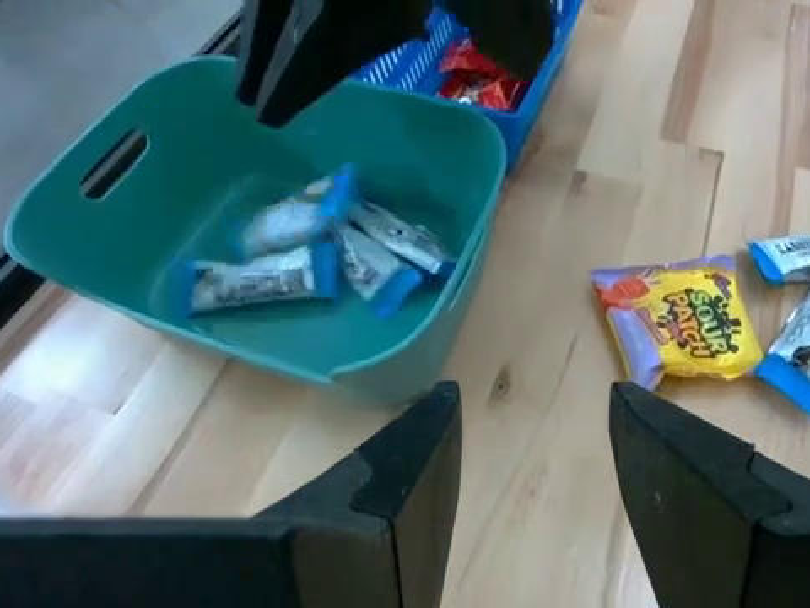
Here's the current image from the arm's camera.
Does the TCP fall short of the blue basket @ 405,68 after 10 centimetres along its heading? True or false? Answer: True.
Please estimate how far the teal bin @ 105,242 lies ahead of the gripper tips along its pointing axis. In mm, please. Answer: 177 millimetres.
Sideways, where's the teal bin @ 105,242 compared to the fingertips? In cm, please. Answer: Left by 20.8 centimetres.
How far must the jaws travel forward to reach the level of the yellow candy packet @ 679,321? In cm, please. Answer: 15.8 centimetres.
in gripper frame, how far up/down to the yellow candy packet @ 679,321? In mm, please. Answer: Down by 44 millimetres.
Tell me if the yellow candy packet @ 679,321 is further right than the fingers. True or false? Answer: True.
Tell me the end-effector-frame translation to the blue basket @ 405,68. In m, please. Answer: Left by 0.066 metres, then up by 0.083 metres, then forward by 0.305 metres.
